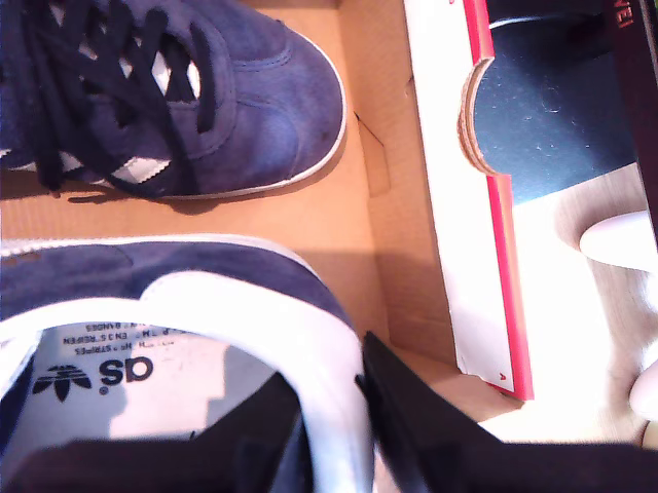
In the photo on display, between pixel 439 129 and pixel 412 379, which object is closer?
pixel 412 379

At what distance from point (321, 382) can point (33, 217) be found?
7.15 inches

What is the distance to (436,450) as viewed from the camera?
6.7 cm

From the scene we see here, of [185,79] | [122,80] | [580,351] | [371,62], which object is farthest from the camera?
[580,351]

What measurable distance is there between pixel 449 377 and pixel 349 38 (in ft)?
0.610

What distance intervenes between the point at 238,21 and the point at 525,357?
178mm

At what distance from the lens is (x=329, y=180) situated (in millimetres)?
262

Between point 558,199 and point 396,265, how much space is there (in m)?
0.156

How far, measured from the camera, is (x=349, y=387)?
0.098 metres

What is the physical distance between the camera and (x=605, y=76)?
0.336 metres

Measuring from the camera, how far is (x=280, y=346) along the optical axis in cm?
9.5

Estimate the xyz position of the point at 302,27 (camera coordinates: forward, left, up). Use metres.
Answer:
(0.256, 0.018, 0.120)

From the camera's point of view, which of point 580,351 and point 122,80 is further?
point 580,351

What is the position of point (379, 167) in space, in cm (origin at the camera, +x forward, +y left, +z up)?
(25.1, -2.4, 4.2)

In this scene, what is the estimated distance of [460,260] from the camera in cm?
19.2

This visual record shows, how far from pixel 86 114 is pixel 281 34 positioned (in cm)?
9.6

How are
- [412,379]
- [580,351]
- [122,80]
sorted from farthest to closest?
[580,351] → [122,80] → [412,379]

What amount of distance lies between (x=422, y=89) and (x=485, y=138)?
0.376ft

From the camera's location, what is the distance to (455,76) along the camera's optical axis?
0.585 feet

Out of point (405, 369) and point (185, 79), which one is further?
point (185, 79)

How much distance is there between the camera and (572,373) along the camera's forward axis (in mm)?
337

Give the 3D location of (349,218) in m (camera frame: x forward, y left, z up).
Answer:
(0.266, -0.008, 0.016)

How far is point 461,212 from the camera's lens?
187mm
